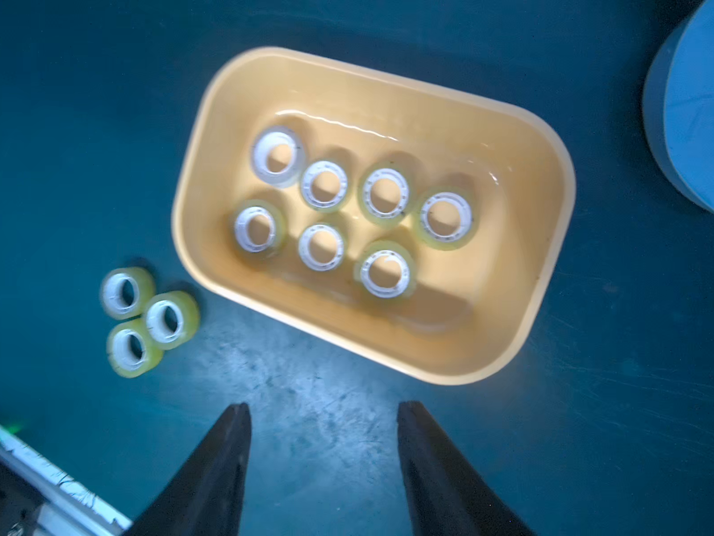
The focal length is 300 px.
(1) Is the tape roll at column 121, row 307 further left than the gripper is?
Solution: yes
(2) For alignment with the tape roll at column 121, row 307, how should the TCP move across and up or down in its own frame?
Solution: The gripper should go 184 millimeters left and 76 millimeters down.
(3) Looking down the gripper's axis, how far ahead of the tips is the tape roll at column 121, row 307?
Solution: Around 171 millimeters to go.
